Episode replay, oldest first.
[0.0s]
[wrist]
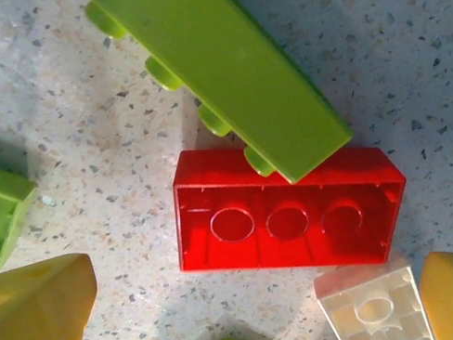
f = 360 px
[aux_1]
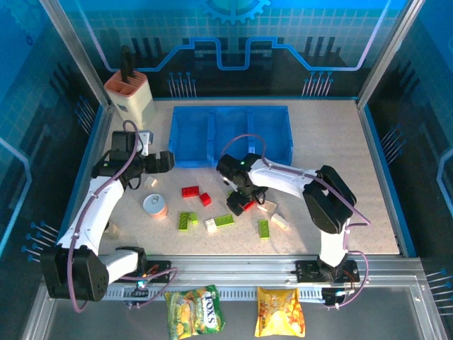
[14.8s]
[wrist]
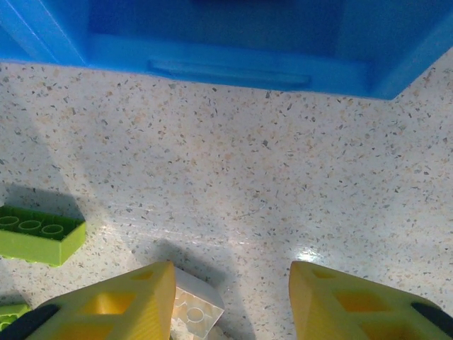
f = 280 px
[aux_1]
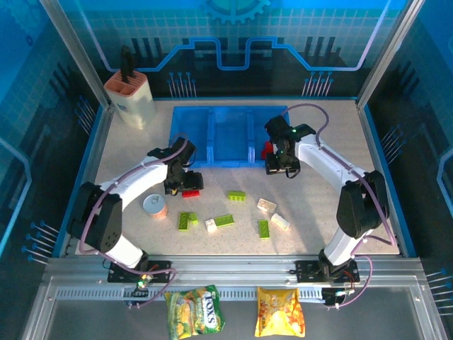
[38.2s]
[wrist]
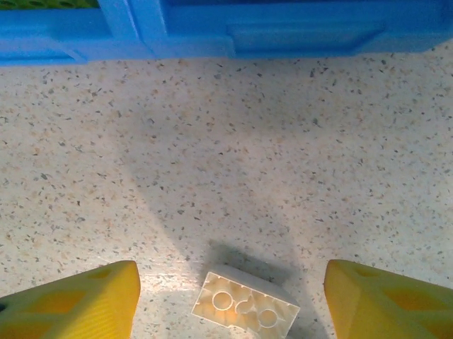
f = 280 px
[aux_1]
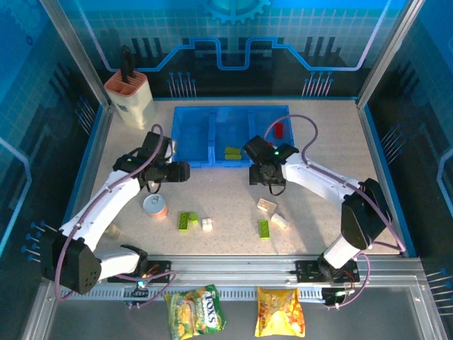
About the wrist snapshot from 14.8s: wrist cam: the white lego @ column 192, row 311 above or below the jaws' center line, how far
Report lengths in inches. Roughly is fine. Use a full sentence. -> In end-effector coordinates, the vertical delta from the gripper's pointing axis to the white lego @ column 192, row 311 is 4 inches down.
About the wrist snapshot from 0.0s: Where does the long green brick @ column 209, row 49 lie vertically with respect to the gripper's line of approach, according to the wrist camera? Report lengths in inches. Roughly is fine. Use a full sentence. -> To line the gripper up with the long green brick @ column 209, row 49 in its own frame, it must move 2 inches up.
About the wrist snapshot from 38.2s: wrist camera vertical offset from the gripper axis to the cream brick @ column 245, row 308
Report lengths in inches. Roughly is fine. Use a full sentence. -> Seen from the wrist camera, the cream brick @ column 245, row 308 sits off the gripper axis vertically, at 3 inches down.
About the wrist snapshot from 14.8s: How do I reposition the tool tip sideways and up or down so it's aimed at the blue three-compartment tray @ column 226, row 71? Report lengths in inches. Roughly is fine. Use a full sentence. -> The lateral and vertical move bringing the gripper in line with the blue three-compartment tray @ column 226, row 71 is 0 inches to the left and 2 inches up.
